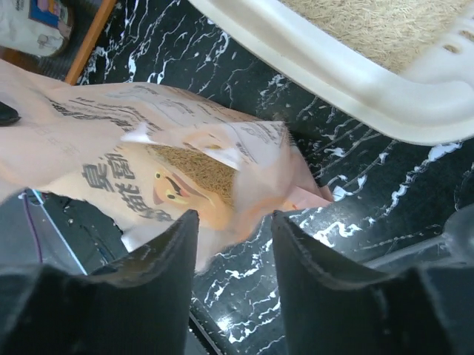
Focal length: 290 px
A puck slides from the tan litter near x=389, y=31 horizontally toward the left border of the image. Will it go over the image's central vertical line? yes
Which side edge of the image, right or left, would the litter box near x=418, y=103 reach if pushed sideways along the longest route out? left
